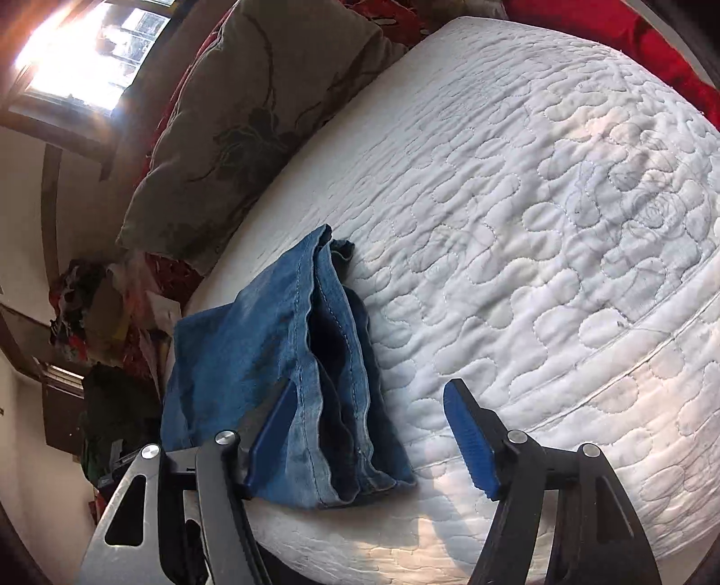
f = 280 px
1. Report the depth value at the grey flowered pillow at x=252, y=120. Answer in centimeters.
~32.9 centimetres
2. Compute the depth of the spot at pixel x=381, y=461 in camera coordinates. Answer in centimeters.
~12.1 centimetres
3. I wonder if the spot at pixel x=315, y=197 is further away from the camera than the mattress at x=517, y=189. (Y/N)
Y
